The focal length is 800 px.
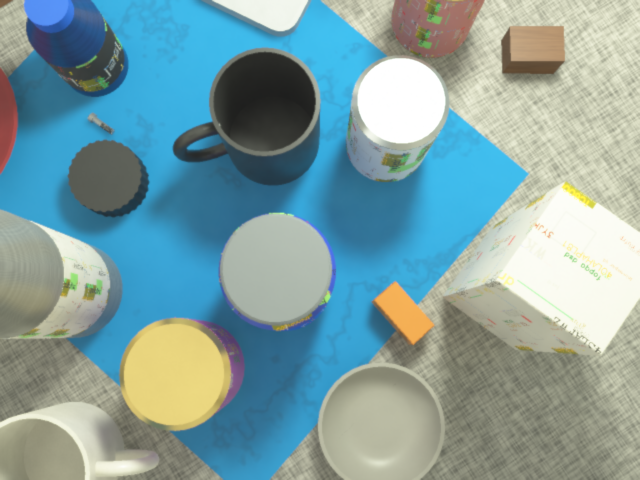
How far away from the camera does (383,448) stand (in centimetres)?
62.4

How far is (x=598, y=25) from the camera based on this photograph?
67.2 centimetres

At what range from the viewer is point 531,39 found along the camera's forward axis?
0.64 meters

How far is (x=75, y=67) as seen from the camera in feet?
1.93

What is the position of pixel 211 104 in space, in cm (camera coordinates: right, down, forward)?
(-7.4, -9.3, 54.8)

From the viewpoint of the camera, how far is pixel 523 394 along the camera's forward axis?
25.01 inches

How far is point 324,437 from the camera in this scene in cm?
60.8

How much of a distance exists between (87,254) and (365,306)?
0.720ft

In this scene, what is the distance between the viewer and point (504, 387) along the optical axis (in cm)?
63.6

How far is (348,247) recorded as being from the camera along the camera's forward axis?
2.122 ft

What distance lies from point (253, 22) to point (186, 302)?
23.7 centimetres

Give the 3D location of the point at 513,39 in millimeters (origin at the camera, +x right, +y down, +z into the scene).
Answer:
(154, -160, 638)

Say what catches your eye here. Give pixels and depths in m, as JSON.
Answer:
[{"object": "block", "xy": [532, 49], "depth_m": 0.637}, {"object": "jar", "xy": [277, 272], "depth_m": 0.512}]

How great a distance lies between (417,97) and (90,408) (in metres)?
0.34

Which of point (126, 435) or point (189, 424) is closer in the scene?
point (189, 424)

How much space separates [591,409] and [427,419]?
5.23 inches

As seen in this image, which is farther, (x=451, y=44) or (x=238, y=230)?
(x=451, y=44)

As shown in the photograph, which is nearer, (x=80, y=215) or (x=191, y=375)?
(x=191, y=375)
